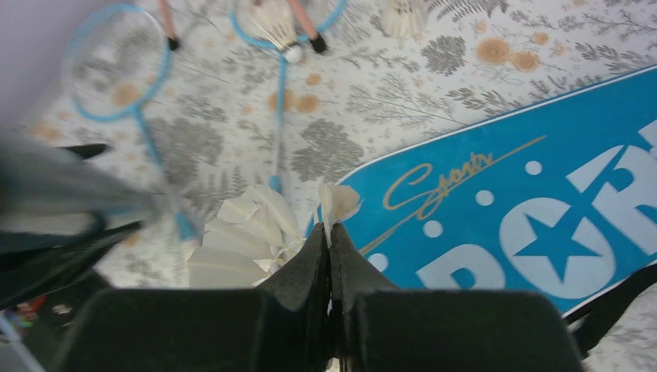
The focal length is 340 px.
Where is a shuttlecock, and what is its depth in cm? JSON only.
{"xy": [272, 17], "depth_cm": 44.7}
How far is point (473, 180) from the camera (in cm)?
37.3
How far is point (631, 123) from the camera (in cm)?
35.6
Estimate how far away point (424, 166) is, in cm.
38.5
